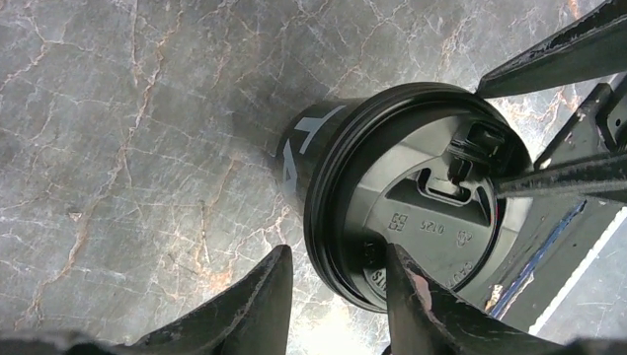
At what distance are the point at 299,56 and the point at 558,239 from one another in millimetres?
263

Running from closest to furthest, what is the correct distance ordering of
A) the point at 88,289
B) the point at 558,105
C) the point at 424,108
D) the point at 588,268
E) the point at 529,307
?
the point at 424,108, the point at 88,289, the point at 558,105, the point at 529,307, the point at 588,268

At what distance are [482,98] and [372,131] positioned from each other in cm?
4.6

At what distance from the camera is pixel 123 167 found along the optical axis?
20.4 cm

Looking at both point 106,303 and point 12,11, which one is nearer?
point 12,11

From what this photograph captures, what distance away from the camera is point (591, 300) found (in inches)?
15.06

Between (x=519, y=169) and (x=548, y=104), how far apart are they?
0.608 ft

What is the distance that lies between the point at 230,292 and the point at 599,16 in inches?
4.86

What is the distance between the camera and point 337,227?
0.134 metres

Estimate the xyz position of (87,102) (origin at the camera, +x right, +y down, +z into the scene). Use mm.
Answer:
(-97, -32, 192)

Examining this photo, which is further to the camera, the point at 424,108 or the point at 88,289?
the point at 88,289

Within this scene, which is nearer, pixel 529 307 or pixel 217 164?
pixel 217 164

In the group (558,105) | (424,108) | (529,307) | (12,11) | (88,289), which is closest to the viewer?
(424,108)

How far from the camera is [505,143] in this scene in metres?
0.147

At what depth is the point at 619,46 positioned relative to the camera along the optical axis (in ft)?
0.401

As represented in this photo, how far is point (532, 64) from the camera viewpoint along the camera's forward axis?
0.429 ft

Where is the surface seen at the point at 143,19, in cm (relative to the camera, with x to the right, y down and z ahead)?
(-7.3, -6.8, 19.3)

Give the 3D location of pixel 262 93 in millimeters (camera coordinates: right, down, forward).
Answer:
(-25, -42, 220)

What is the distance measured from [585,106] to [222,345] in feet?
1.137

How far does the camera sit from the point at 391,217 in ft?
0.469

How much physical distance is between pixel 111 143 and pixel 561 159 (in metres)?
0.310

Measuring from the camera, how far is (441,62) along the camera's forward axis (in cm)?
25.7

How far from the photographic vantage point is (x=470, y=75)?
0.877ft
